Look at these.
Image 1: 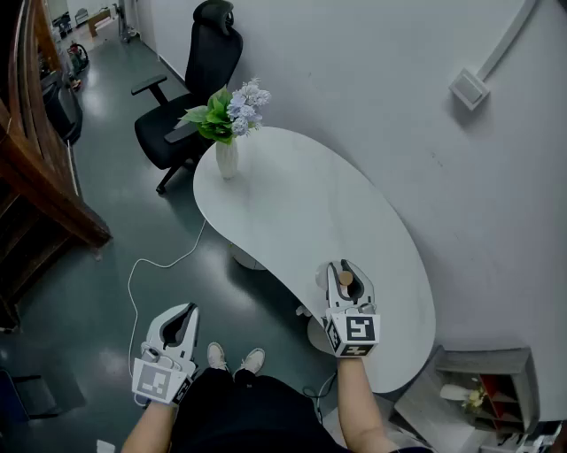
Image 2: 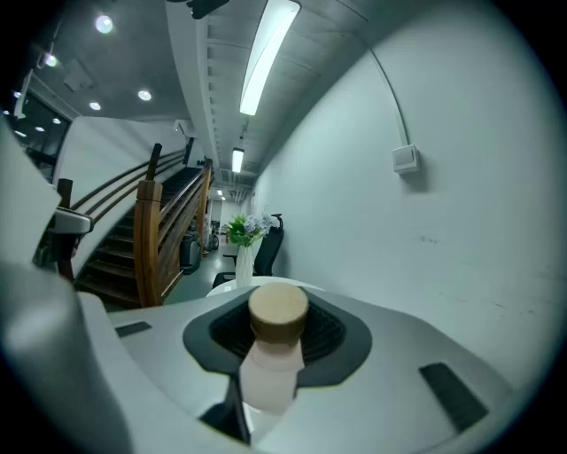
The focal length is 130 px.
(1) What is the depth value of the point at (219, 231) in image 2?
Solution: 400.9 cm
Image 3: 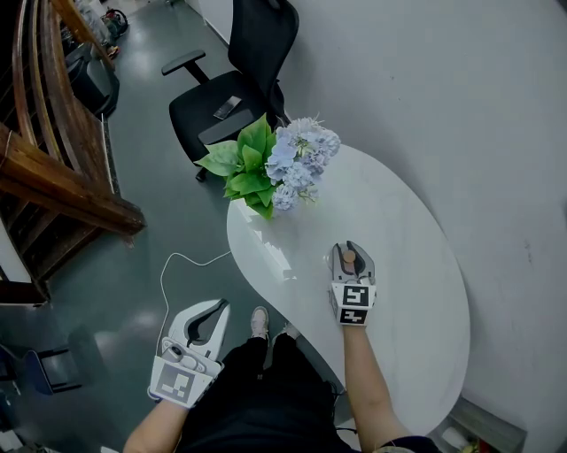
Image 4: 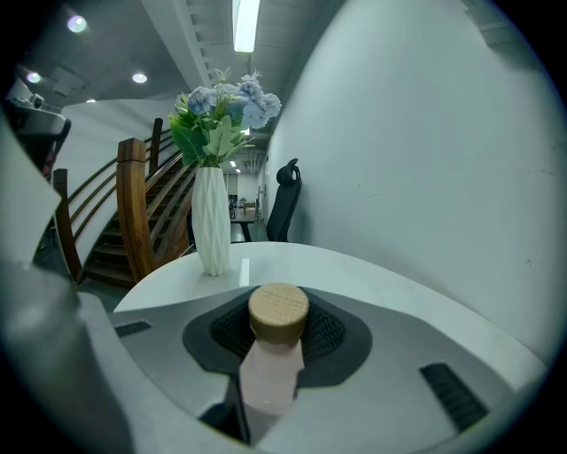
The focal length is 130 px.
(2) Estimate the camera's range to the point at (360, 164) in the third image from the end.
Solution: 55.7 cm
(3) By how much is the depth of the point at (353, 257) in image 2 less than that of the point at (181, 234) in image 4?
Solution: 96.4 cm
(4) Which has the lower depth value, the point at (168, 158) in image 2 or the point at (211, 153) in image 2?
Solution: the point at (211, 153) in image 2
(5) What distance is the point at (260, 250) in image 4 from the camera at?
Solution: 39.0 cm
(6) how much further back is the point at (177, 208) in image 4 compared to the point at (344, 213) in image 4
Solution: 93.9 cm
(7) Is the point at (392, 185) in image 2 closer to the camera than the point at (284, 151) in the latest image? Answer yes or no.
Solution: yes
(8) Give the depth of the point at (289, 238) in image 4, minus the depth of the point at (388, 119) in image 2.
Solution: 100.8 cm
